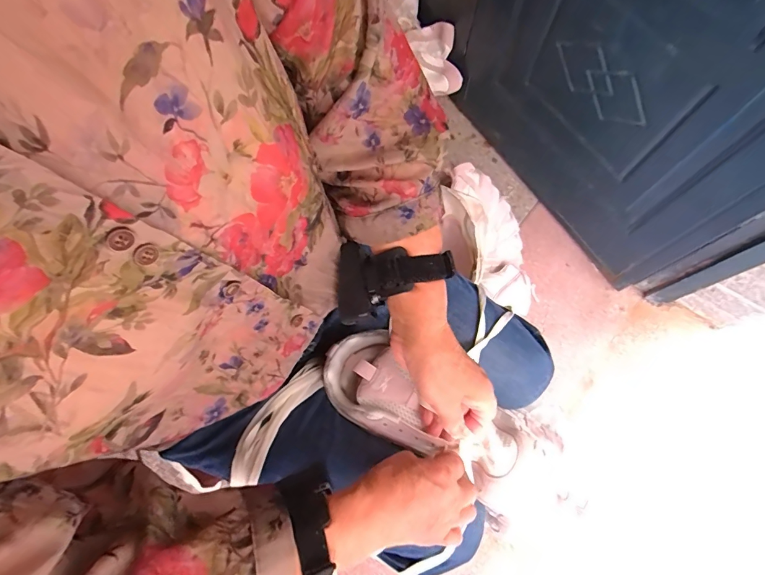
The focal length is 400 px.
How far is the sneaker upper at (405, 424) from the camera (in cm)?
41.8
